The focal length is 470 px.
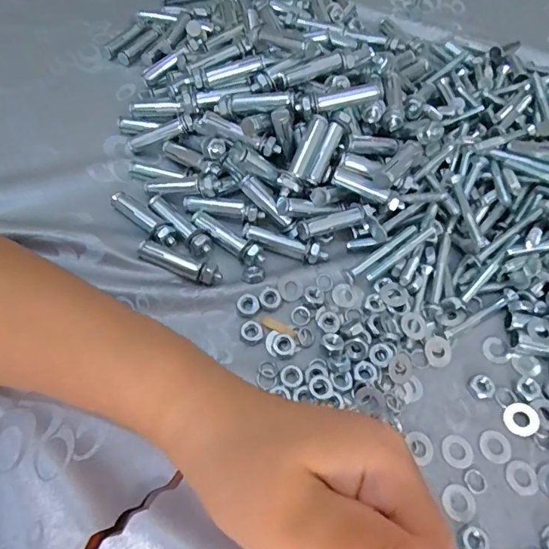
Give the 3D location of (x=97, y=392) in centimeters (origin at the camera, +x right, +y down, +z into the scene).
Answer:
(-7.6, 5.0, 20.3)

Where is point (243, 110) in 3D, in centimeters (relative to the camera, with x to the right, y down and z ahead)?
(-2.1, -11.0, 31.1)

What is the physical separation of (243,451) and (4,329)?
0.396 feet

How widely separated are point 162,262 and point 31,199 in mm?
106

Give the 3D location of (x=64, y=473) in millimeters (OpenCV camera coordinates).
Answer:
(-101, 95, 229)

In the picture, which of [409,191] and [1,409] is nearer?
[1,409]

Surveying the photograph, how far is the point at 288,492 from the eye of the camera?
0.152 m

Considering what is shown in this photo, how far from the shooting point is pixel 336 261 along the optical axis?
12.06 inches

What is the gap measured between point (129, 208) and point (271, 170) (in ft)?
0.317

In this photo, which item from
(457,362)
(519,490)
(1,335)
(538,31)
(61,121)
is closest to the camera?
(1,335)

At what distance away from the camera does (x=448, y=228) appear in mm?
318

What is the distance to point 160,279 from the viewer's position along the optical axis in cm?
28.8

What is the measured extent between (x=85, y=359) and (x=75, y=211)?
0.144 m

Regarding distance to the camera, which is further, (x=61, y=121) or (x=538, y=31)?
(x=538, y=31)

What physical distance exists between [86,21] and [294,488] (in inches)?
17.25

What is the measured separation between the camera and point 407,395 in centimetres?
27.1

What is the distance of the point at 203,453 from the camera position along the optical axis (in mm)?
172

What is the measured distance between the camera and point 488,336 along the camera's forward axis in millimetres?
297

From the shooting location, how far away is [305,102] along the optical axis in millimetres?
295

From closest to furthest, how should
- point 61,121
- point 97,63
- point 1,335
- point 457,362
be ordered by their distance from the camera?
point 1,335 → point 457,362 → point 61,121 → point 97,63

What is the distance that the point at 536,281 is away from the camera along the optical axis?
295 millimetres

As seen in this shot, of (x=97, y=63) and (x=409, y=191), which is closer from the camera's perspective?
(x=409, y=191)

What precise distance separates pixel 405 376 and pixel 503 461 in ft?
0.205
